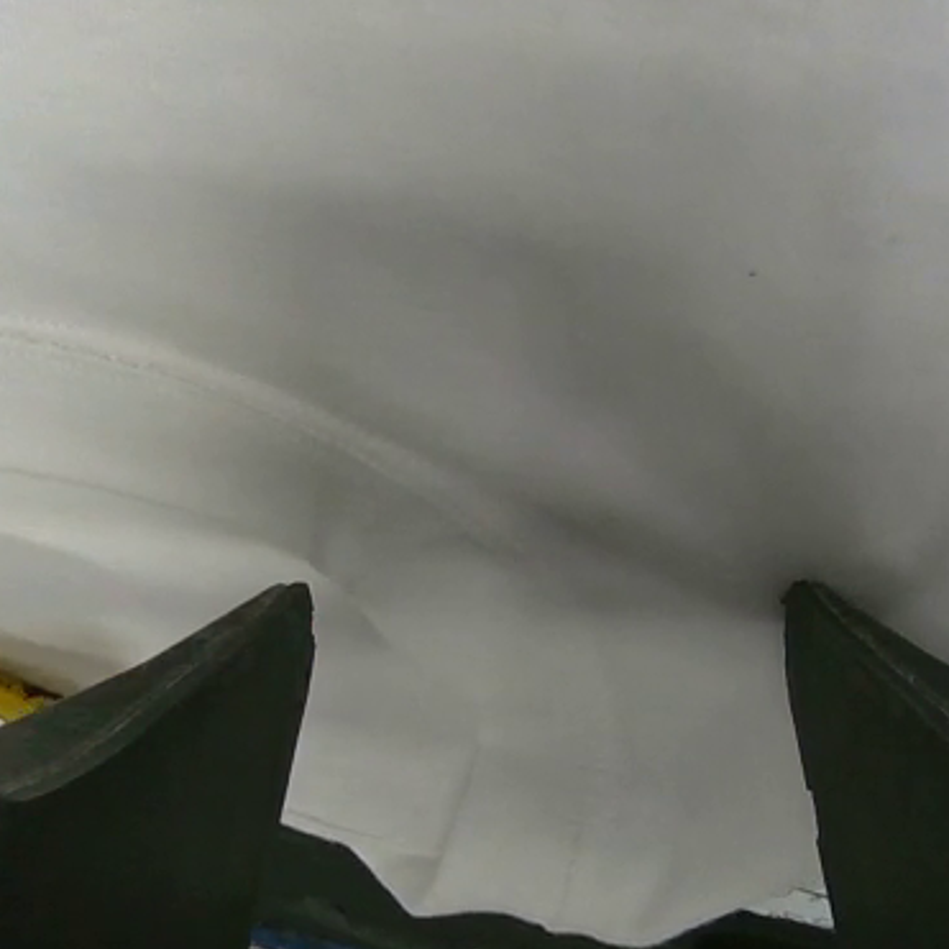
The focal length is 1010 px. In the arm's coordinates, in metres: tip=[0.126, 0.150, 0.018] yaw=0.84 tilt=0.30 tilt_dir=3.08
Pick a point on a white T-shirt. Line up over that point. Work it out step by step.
White T-shirt: pixel (541, 257)
Going straight down, the gripper lands at: (555, 577)
Error right in the picture ≈ -0.001 m
Error up in the picture ≈ 0.053 m
Picture right, in the arm's axes = (cos(yaw), sin(yaw)) = (cos(0.84), sin(0.84)) = (0.667, 0.745)
Picture up, in the arm's axes = (-sin(yaw), cos(yaw)) = (-0.745, 0.667)
Move = error right × picture right + error up × picture up = -0.001 × (0.667, 0.745) + 0.053 × (-0.745, 0.667) = (-0.040, 0.035) m
New position = tip + move = (0.126, 0.150) + (-0.040, 0.035) = (0.086, 0.185) m
Distance to move = √((-0.040)² + 0.035²) = 0.053 m
Already lined up (within 0.02 m)? 0.053 ≥ 0.02, so no
